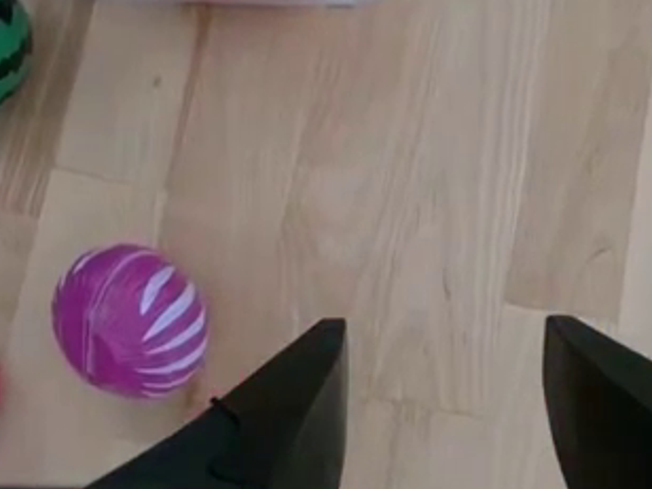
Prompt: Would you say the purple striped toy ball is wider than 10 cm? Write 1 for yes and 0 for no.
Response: 0

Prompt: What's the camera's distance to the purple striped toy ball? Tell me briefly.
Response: Depth: 22.0 cm.

